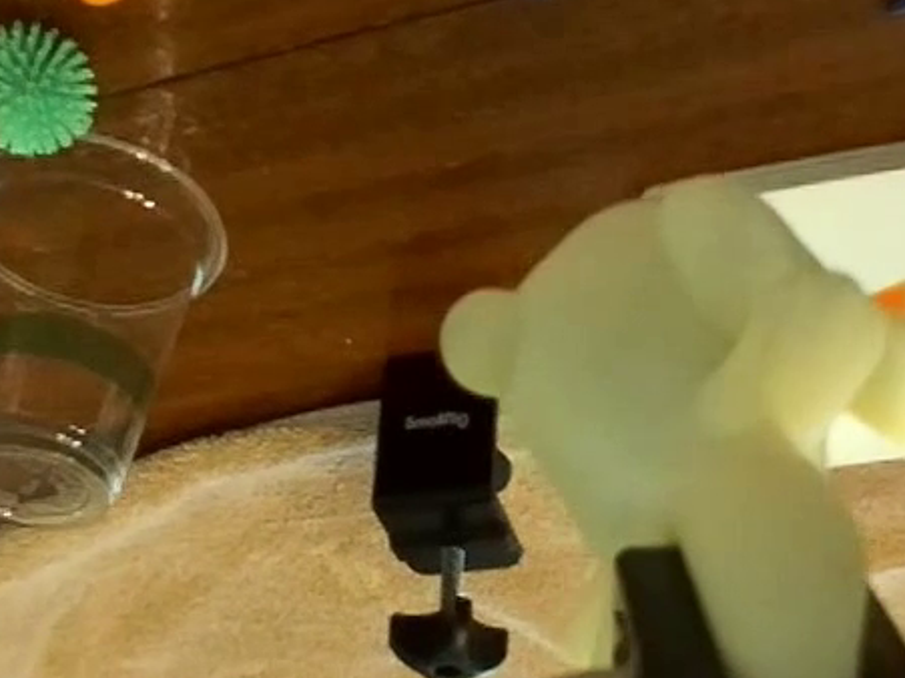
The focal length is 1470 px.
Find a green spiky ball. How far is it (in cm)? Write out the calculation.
Position in the image: (27, 87)
Edge pixels: (27, 21), (27, 157)
Span in pixels = 157 - 21 = 136 px
Physical span: about 3.9 cm
Depth = focal length * physical span / span in pixels = 1470 * 3.9 / 136 = 42.2 cm
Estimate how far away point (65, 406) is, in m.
0.46
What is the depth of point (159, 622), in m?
0.78
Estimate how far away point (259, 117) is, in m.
0.47
